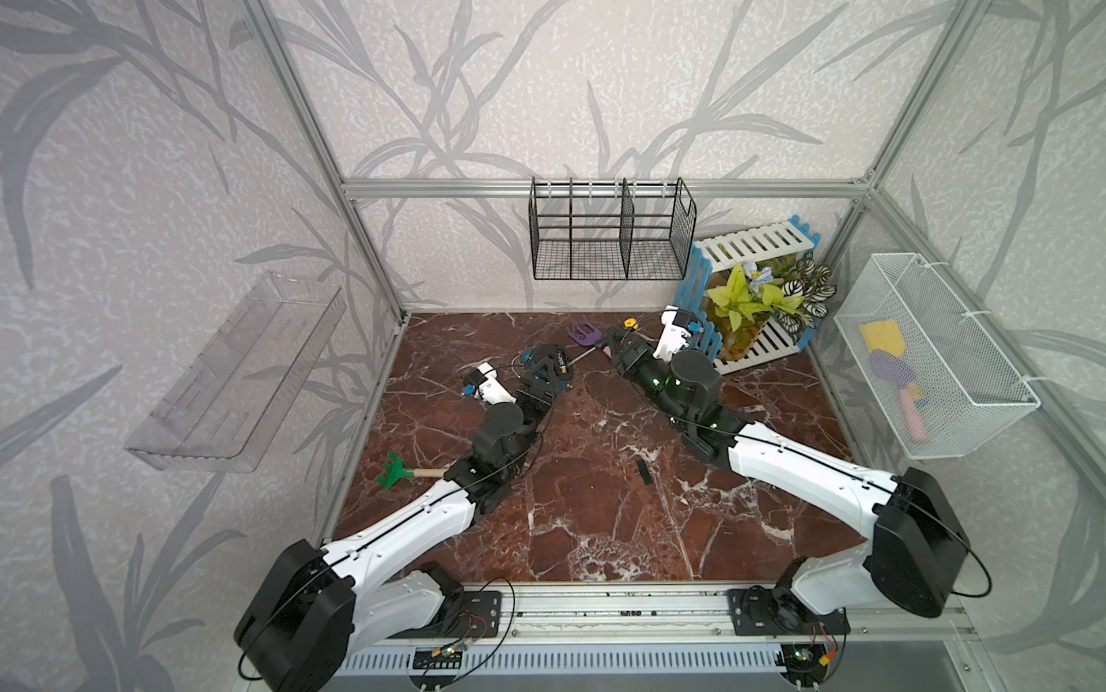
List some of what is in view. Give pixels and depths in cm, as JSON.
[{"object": "black battery cover", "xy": [644, 472], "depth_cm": 93.1}, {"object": "green potted plant", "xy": [789, 292], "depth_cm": 89.9}]
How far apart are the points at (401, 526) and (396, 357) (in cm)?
73.4
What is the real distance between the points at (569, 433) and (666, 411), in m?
0.397
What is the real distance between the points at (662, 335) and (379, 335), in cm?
86.2
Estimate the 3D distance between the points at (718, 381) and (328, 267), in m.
0.872
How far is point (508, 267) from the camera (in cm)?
115.6
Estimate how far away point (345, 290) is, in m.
1.021
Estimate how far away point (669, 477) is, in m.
0.917
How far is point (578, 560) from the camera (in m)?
0.813
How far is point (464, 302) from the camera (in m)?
1.252
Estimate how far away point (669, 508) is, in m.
0.873
